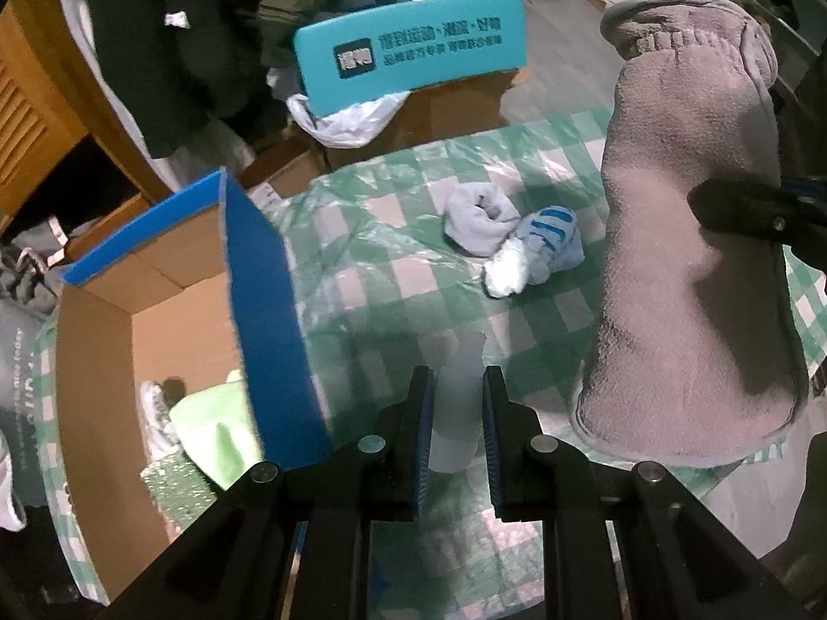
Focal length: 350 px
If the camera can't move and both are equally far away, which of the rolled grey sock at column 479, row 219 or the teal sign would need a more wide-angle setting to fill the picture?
the teal sign
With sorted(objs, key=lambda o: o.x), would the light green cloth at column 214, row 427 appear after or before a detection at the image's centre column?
before
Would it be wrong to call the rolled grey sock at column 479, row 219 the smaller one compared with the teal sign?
no
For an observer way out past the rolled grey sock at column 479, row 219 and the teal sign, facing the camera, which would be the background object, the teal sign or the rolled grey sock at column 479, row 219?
the rolled grey sock
